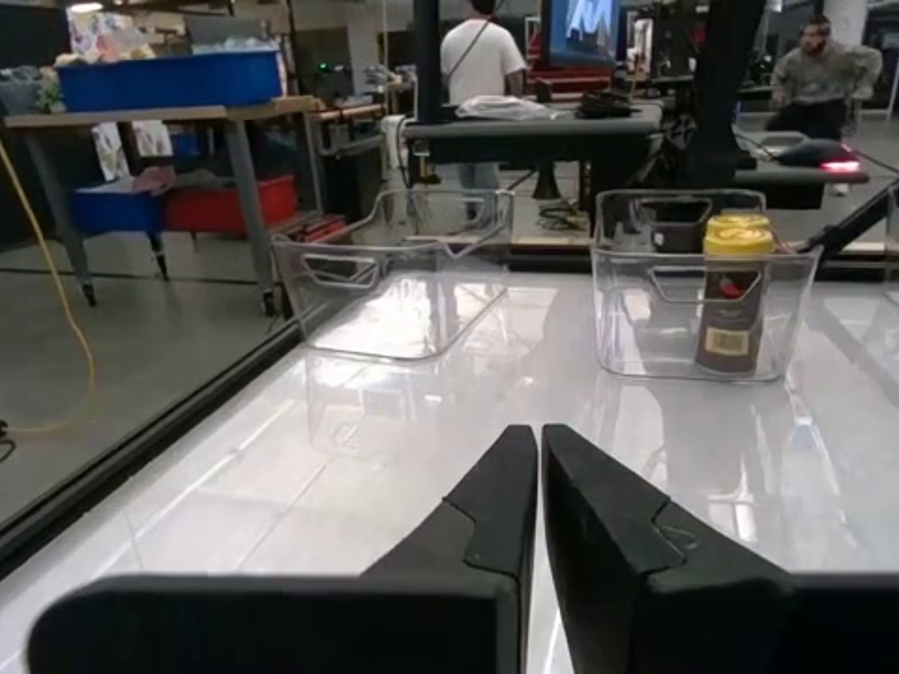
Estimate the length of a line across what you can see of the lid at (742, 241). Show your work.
Actual size: about 4.8 cm
Endpoints: (705, 241), (772, 241)
Size in pixels = 772 - 705 = 67 px
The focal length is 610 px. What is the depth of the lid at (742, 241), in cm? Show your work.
Depth = focal length * actual size / size in pixels = 610 * 4.8 / 67 = 43.7 cm
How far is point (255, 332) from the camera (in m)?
2.95
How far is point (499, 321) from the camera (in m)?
0.62
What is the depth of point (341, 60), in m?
4.90
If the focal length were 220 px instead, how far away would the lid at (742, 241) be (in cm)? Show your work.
Depth = focal length * actual size / size in pixels = 220 * 4.8 / 67 = 15.8 cm
